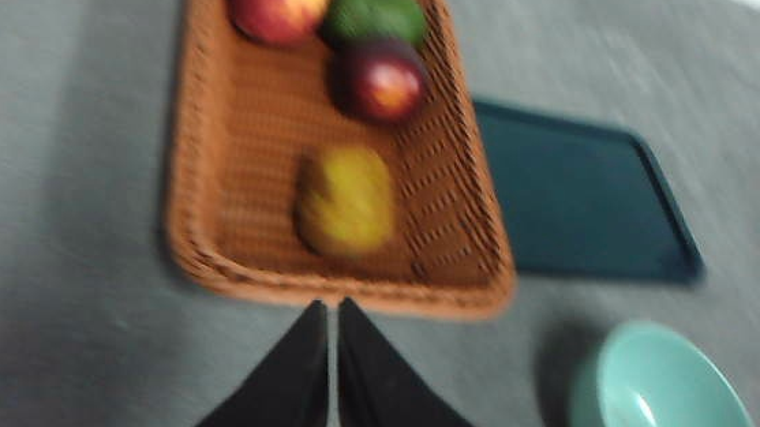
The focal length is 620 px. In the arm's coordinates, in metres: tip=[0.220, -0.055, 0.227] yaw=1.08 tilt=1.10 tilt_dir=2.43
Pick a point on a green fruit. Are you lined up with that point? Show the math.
Green fruit: pixel (374, 12)
Spot straight below the gripper: below the image
Error right in the image ≈ 0.087 m
Error up in the image ≈ 0.314 m
Image right, in the arm's axes = (cos(yaw), sin(yaw)) = (cos(1.08), sin(1.08)) = (0.471, 0.882)
Image up, in the arm's axes = (-sin(yaw), cos(yaw)) = (-0.882, 0.471)
Move = error right * image right + error up * image up = 0.087 * (0.471, 0.882) + 0.314 * (-0.882, 0.471) = (-0.236, 0.225) m
New position = tip + move = (0.220, -0.055) + (-0.236, 0.225) = (-0.016, 0.170) m
Length of the move = sqrt((-0.236)^2 + 0.225^2) = 0.326 m
Lined up (within 0.02 m)? 0.326 >= 0.02, so no
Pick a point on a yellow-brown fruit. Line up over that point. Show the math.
Yellow-brown fruit: pixel (347, 198)
Spot straight below the gripper: below the image
Error right in the image ≈ 0.068 m
Error up in the image ≈ 0.151 m
Image right, in the arm's axes = (cos(yaw), sin(yaw)) = (cos(1.08), sin(1.08)) = (0.471, 0.882)
Image up, in the arm's axes = (-sin(yaw), cos(yaw)) = (-0.882, 0.471)
Move = error right * image right + error up * image up = 0.068 * (0.471, 0.882) + 0.151 * (-0.882, 0.471) = (-0.101, 0.131) m
New position = tip + move = (0.220, -0.055) + (-0.101, 0.131) = (0.119, 0.076) m
Length of the move = sqrt((-0.101)^2 + 0.131^2) = 0.165 m
Already lined up (within 0.02 m)? 0.165 >= 0.02, so no
